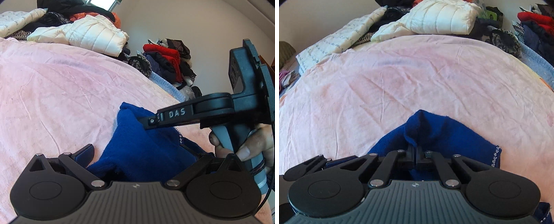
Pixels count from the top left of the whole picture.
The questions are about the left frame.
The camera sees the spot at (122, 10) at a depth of 1.898 m.
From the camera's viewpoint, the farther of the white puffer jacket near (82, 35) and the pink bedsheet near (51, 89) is the white puffer jacket.
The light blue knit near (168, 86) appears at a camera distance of 0.825 m.
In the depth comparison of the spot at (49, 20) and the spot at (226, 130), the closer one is the spot at (226, 130).
